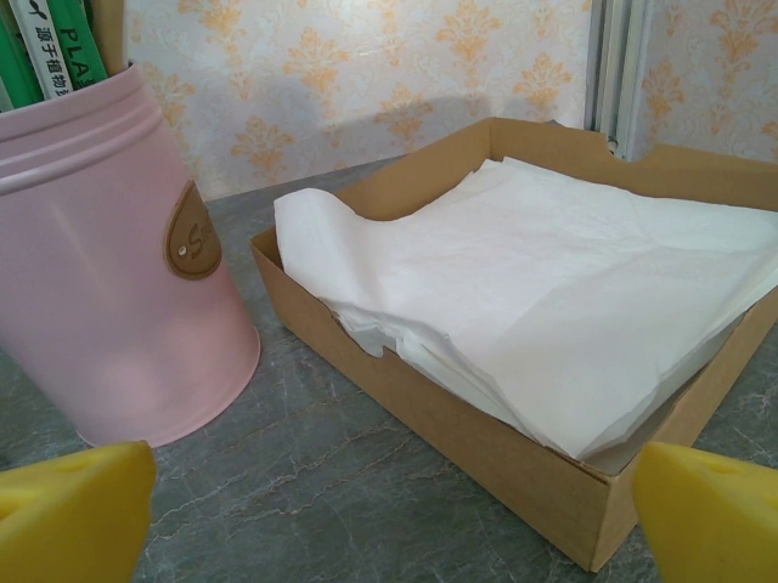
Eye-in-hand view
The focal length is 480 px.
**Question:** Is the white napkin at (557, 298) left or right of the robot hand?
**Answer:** right

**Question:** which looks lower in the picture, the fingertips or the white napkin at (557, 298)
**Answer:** the fingertips

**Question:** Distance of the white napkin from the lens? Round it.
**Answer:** 9in

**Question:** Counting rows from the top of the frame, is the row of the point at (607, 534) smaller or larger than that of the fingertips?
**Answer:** larger

